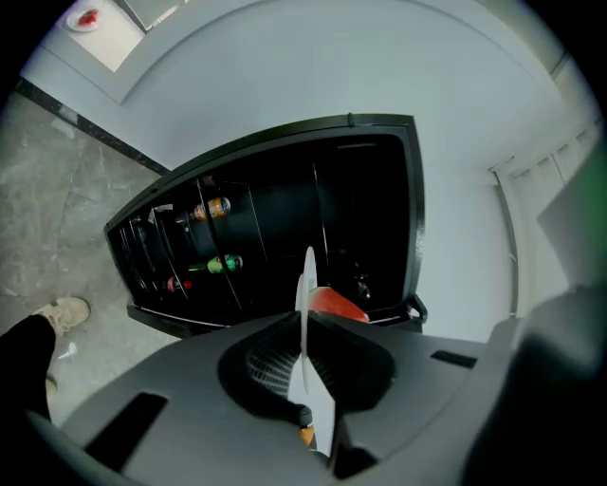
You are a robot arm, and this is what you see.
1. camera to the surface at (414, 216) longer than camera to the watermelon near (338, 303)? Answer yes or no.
Yes.
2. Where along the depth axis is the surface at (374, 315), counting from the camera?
25.1 cm.
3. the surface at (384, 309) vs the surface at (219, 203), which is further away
The surface at (219, 203).
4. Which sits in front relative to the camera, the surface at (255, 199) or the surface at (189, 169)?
The surface at (189, 169).
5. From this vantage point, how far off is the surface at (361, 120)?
16.8 cm.
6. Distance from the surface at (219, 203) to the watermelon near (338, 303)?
47.8 cm.
